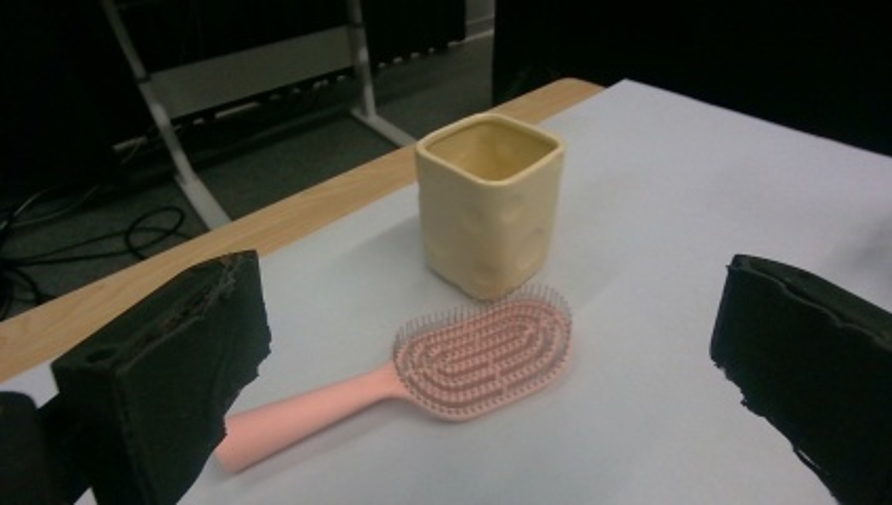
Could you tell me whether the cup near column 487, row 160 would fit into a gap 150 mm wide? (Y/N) Y
